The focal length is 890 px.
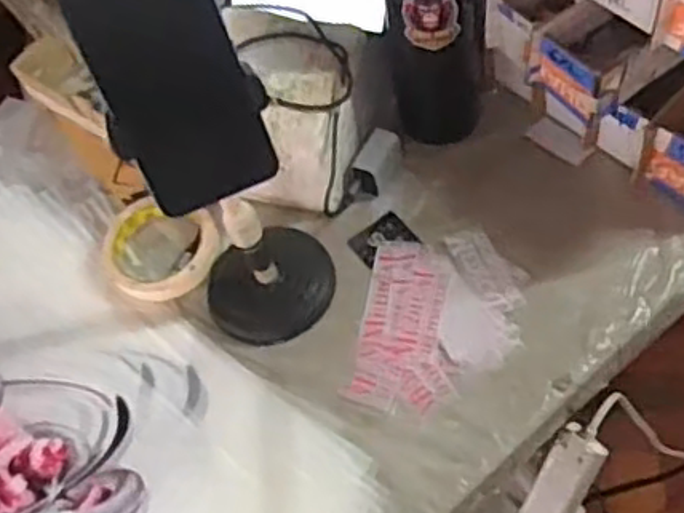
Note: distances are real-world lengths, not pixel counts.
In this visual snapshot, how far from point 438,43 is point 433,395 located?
0.289 meters

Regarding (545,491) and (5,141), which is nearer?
(545,491)

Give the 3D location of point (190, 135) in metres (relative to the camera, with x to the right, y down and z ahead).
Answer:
(-0.088, -0.072, 0.537)

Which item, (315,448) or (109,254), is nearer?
(315,448)

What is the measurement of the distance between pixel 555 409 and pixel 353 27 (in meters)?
0.382

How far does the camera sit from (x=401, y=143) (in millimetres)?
855

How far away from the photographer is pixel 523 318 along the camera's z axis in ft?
2.411

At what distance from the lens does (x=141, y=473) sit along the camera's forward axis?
28.53 inches

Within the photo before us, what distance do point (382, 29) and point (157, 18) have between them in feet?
1.176

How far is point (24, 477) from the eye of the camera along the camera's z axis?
739mm

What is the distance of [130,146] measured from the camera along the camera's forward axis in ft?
1.724

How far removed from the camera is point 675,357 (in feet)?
4.882

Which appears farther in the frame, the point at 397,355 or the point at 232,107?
the point at 397,355

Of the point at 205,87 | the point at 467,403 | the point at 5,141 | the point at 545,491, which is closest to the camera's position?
the point at 205,87

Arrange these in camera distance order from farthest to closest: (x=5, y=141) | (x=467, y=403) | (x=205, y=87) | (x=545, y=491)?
(x=5, y=141) → (x=545, y=491) → (x=467, y=403) → (x=205, y=87)

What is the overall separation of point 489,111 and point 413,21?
0.174 m

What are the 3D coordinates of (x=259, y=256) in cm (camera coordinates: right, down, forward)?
(-6.9, -0.1, 78.3)

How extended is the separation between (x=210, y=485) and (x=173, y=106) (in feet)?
1.035

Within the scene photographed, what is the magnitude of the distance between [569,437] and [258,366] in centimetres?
26.9

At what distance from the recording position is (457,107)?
2.725 feet

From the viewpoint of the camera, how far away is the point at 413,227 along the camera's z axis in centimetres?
81.1

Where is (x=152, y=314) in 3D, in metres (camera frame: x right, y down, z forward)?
(-0.159, 0.047, 0.800)

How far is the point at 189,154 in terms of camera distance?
542mm
